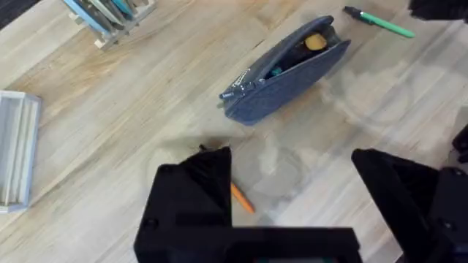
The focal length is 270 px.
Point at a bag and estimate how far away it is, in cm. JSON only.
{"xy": [264, 88], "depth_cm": 39.2}
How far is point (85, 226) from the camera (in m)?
0.435
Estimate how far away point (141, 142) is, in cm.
45.7
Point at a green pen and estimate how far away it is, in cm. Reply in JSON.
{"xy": [361, 15], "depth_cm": 50.6}
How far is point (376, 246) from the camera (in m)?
0.467
